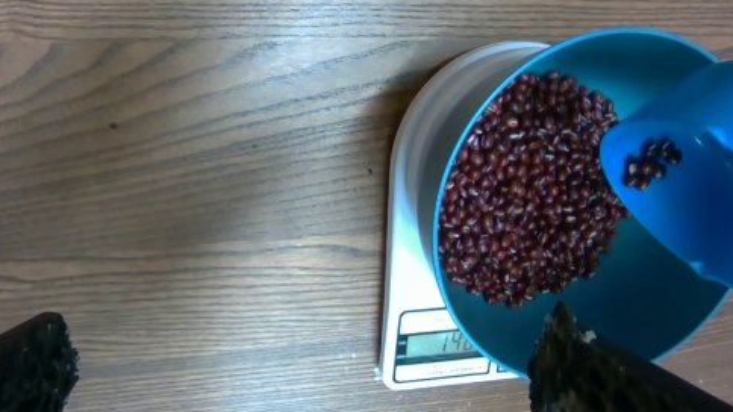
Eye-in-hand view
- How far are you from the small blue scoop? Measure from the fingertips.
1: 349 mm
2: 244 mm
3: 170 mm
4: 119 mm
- 3: 170 mm
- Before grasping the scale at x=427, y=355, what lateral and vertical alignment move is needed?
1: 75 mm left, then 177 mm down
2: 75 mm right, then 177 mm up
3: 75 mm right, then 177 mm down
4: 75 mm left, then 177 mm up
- 3: 75 mm right, then 177 mm down
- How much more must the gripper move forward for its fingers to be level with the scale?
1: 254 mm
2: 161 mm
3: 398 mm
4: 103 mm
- 2: 161 mm
